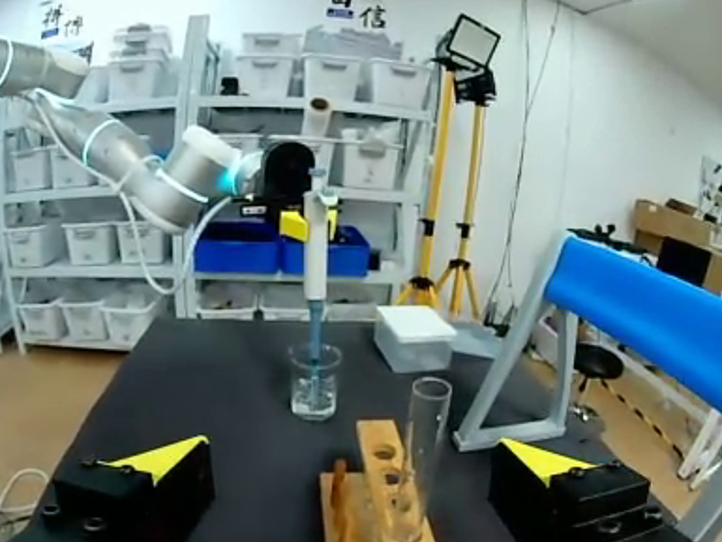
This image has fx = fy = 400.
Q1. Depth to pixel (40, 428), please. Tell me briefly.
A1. The camera is separated from pixel (40, 428) by 1217 mm.

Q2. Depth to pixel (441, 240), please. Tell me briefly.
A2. The camera is separated from pixel (441, 240) by 2527 mm.

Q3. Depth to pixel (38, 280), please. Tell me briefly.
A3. The camera is separated from pixel (38, 280) by 1915 mm.

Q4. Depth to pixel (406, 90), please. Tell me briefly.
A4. The camera is separated from pixel (406, 90) by 1778 mm.

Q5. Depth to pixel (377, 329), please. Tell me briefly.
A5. The camera is separated from pixel (377, 329) by 691 mm.

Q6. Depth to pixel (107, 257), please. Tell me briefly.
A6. The camera is separated from pixel (107, 257) by 1783 mm.

